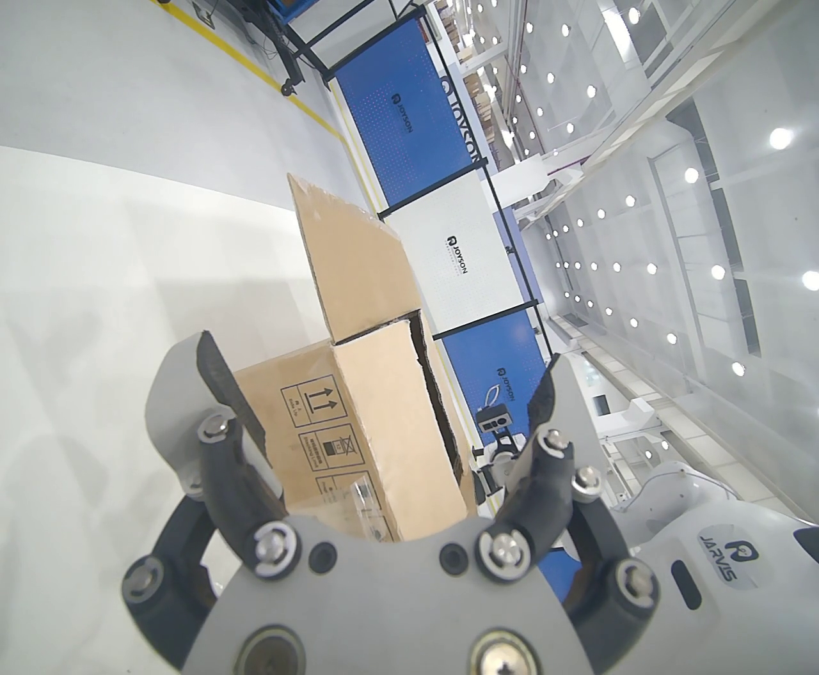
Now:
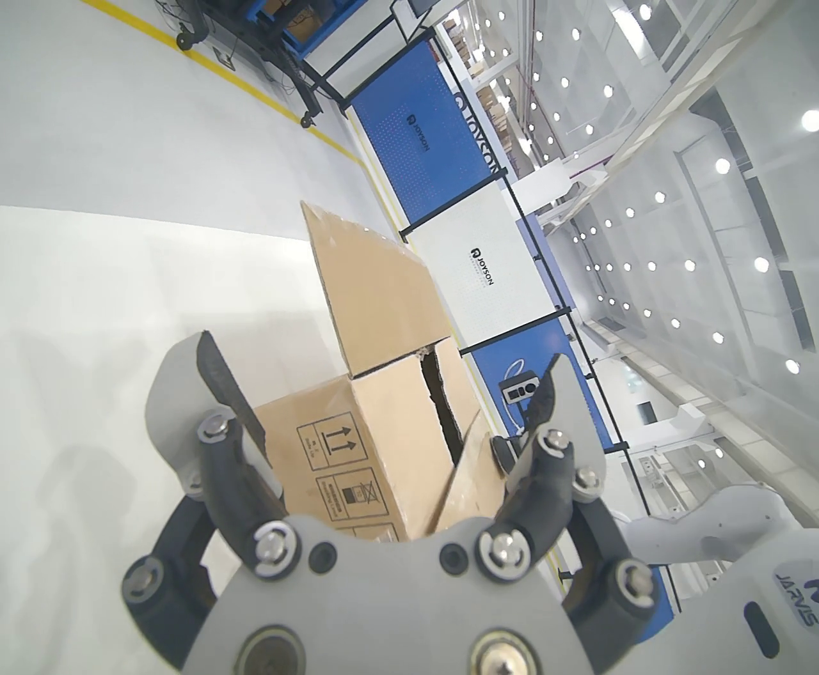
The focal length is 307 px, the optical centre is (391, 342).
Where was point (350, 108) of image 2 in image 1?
[334, 80]
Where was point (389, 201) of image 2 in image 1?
[369, 181]
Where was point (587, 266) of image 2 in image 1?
[557, 263]
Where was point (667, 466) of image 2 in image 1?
[616, 455]
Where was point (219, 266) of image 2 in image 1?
[196, 228]
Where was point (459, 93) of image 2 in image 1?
[446, 77]
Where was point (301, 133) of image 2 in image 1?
[281, 101]
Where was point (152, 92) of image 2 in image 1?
[126, 45]
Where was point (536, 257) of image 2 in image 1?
[510, 250]
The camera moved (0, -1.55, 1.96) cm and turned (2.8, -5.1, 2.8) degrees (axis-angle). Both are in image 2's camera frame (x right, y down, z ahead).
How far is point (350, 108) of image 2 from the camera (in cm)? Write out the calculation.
Match in image 1: (334, 80)
Lens distortion: too large to triangulate
Estimated depth ≈ 308.9 cm
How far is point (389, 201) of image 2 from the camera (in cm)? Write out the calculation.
Match in image 1: (369, 181)
Lens distortion: small
With the camera's turn undone = (369, 181) rotated by (-2.8, 5.1, -2.8) degrees = (389, 201)
Disparity in x = 389 − 389 = 0 px, too small to triangulate
Estimated depth ≈ 311.2 cm
